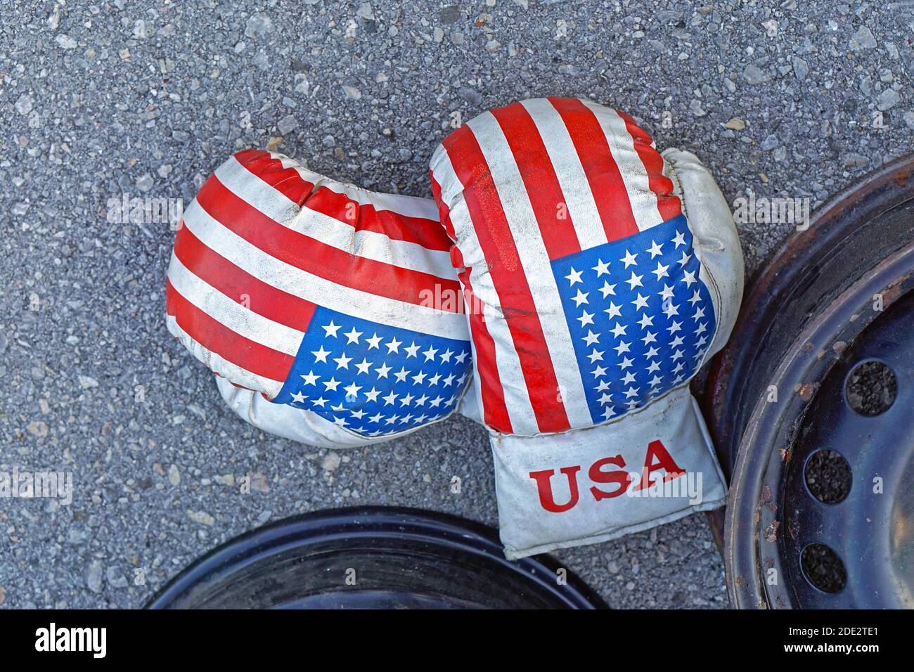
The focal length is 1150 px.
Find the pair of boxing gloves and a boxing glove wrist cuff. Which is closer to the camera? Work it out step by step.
Pair of boxing gloves: pixel (481, 313), depth ≈ 66.0 cm
Boxing glove wrist cuff: pixel (606, 477), depth ≈ 72.6 cm
Comparison: 66.0 < 72.6
Answer: pair of boxing gloves
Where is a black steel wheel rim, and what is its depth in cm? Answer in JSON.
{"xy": [374, 565], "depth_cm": 73.5}
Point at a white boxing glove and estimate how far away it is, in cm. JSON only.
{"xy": [588, 313], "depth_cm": 64.8}
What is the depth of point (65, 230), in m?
0.788
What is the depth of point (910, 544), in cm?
60.5
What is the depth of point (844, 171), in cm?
75.9
